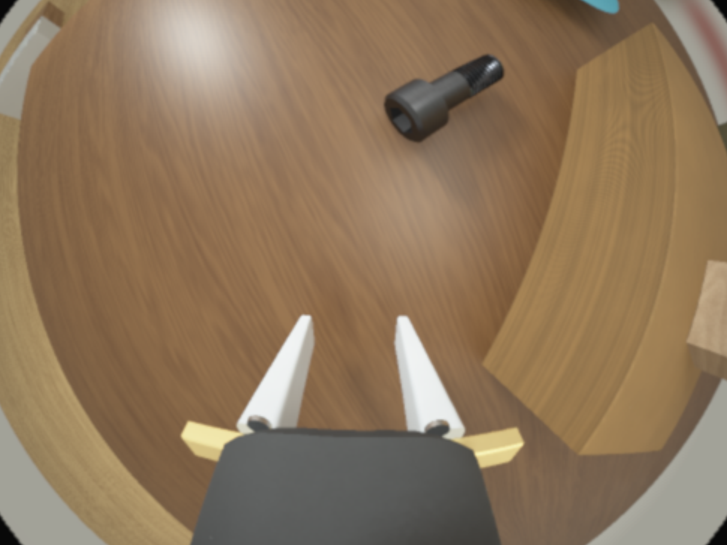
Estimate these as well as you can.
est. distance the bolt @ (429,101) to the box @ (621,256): 9.2 centimetres
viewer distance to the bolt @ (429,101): 8.7 centimetres
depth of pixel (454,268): 12.0 centimetres
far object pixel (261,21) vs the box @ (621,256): pixel (261,21)
